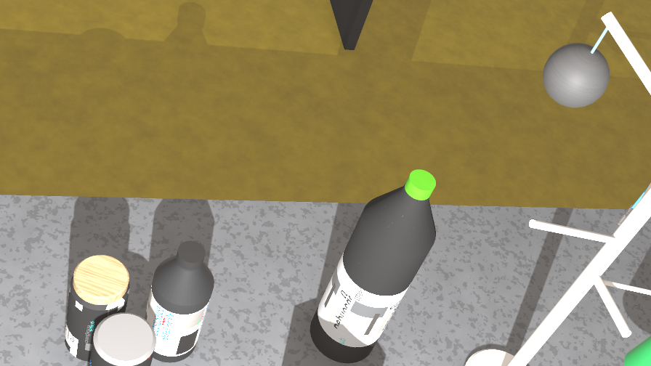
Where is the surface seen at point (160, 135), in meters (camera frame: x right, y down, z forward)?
(-0.457, -0.132, 2.527)

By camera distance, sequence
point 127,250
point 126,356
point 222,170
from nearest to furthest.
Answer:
point 126,356 < point 127,250 < point 222,170

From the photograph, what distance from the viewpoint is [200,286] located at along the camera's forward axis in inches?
39.76

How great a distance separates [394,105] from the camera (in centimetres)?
287.5

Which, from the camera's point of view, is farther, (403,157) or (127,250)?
(403,157)

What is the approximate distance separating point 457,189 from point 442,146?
0.175m

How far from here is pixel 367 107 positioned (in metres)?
2.833

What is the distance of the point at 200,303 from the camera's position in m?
1.018

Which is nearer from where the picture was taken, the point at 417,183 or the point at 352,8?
the point at 417,183

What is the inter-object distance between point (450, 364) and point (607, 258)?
0.309 metres

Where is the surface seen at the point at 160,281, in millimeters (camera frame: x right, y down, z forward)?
(-184, 109, 1011)

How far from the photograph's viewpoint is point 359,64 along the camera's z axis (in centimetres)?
296.1

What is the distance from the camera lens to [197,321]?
1048 mm

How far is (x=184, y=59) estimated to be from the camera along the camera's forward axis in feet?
9.042

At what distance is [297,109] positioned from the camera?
2744 millimetres

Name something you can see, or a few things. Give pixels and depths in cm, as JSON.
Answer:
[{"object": "ball", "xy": [575, 75], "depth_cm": 90.9}, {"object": "bottle", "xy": [179, 302], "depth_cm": 100.6}, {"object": "jar", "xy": [94, 300], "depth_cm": 97.6}]

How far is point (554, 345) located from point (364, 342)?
1.014ft

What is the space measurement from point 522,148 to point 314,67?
2.332 feet
